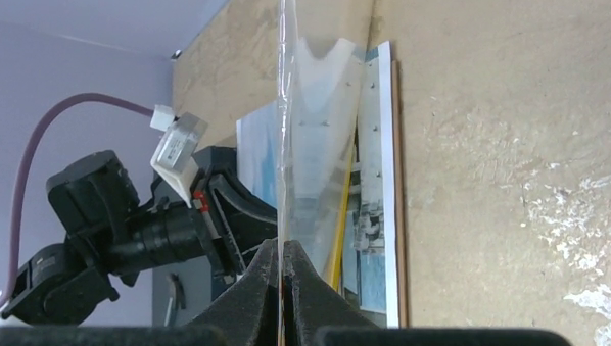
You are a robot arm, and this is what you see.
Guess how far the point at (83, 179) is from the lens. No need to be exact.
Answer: 37 centimeters
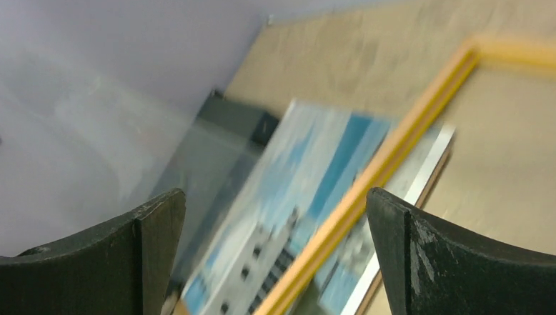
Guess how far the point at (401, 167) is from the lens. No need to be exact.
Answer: 35 centimeters
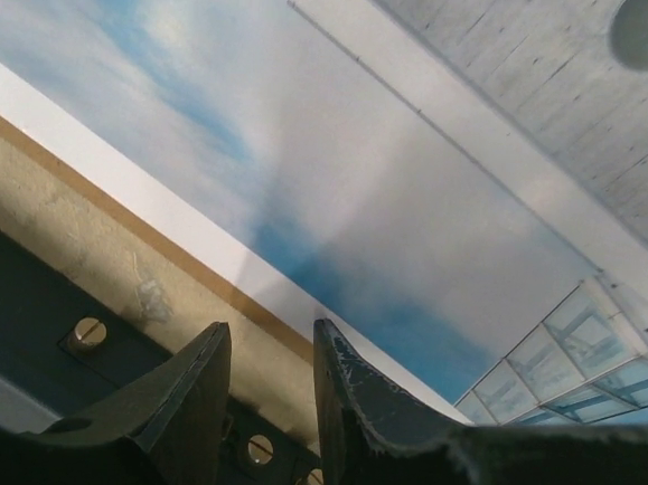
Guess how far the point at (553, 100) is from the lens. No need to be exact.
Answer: 11 centimeters
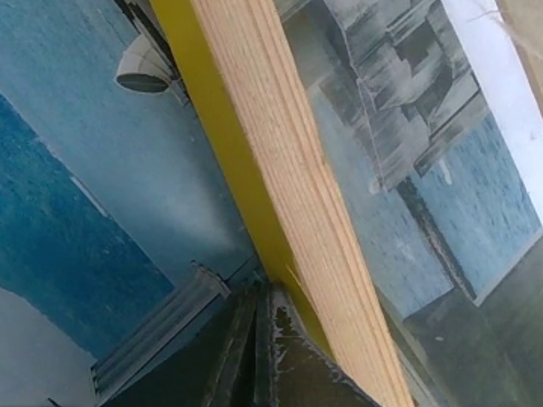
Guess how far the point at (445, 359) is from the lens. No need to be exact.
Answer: 19 centimeters
